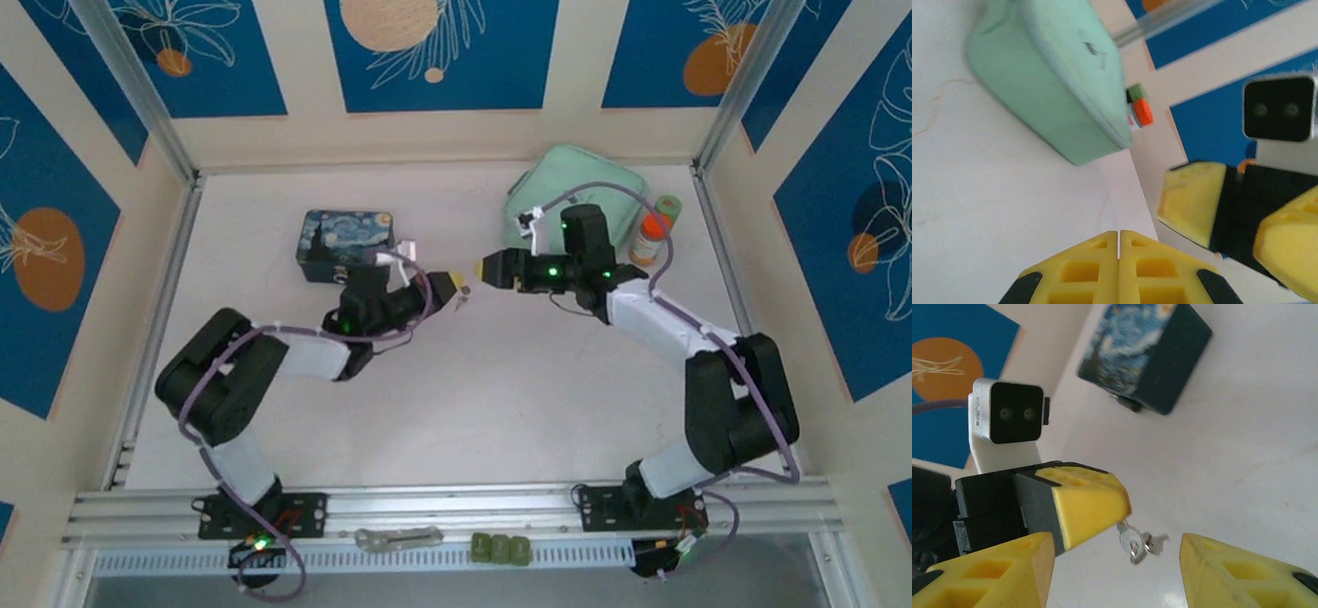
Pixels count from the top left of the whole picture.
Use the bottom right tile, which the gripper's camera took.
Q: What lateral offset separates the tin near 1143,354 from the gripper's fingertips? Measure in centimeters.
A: 3.1 cm to the right
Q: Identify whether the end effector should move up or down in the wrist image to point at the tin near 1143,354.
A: Up
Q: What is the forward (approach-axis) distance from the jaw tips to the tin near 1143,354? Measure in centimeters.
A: 23.9 cm
